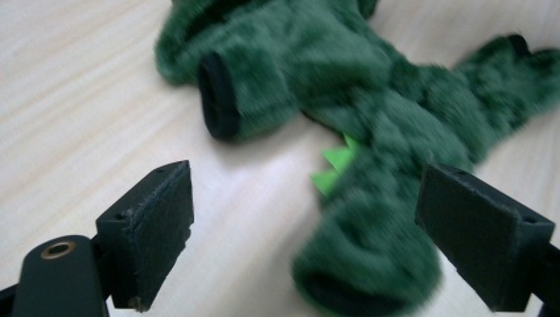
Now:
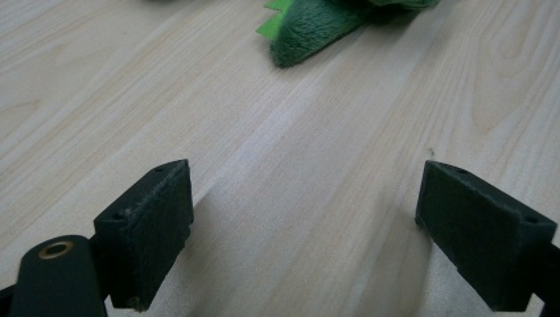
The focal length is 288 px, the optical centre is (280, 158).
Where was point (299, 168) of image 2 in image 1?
out of view
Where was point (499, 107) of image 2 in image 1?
hidden
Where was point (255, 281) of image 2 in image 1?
out of view
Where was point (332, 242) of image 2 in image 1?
out of view
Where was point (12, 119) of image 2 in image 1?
hidden
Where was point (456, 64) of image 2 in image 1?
hidden
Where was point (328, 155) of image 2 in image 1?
out of view
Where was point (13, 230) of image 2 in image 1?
out of view
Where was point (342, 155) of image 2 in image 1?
out of view
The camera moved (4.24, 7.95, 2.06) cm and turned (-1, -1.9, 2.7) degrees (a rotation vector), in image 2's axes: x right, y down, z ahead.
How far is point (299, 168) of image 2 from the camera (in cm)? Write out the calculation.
Match in image 1: out of view, so can't triangulate
Depth ≈ 11.3 cm
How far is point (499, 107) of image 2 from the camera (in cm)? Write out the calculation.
Match in image 1: hidden, so can't triangulate
Depth ≈ 12.7 cm
